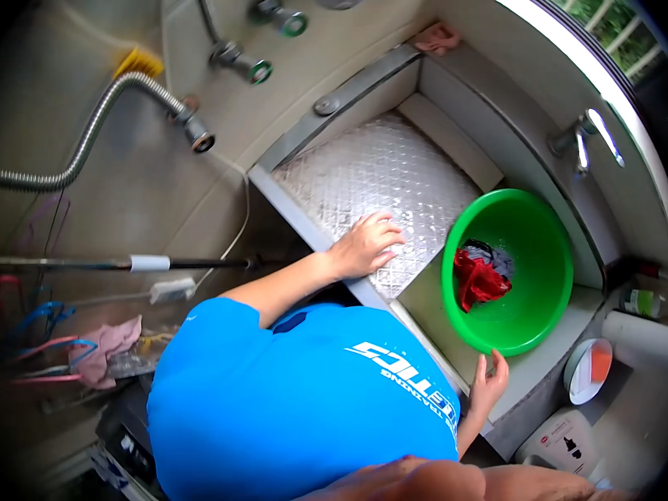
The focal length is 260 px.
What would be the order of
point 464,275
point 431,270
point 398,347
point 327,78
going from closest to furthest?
point 398,347 → point 327,78 → point 464,275 → point 431,270

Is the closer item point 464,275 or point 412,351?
point 412,351

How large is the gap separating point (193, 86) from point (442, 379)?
503mm

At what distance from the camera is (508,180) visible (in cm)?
54.7

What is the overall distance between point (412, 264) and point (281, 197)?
27.8 cm

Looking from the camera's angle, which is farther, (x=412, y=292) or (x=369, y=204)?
(x=412, y=292)

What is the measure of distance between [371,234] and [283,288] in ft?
0.51

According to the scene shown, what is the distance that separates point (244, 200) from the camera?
564 millimetres

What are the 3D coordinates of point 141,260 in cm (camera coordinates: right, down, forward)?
(-31.7, 1.4, 33.7)

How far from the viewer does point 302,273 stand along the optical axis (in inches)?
15.33

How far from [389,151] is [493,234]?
1.153 ft

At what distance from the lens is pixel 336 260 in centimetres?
39.7

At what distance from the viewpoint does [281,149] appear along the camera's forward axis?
480mm

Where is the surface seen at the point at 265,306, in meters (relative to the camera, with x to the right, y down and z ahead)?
(-0.098, 0.080, 0.355)

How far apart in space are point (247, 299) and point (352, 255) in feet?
0.56

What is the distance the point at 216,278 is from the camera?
76.8 centimetres

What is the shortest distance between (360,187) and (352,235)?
14.9 centimetres

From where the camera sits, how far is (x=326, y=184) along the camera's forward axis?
501mm

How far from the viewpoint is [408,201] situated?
20.34 inches

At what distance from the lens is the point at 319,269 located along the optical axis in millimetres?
392

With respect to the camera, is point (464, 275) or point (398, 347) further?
point (464, 275)

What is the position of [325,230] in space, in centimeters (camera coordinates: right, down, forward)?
(-1.5, -3.7, 46.9)

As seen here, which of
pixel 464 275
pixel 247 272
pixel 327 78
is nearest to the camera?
pixel 327 78
